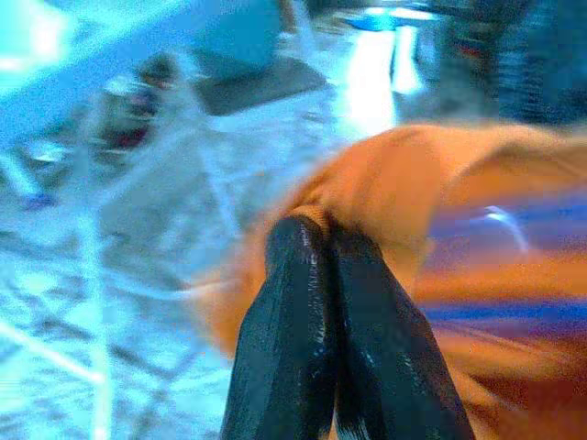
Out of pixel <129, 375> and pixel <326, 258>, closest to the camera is pixel <326, 258>.
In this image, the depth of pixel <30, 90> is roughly 32.7 centimeters.
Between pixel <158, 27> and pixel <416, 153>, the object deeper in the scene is pixel <158, 27>.
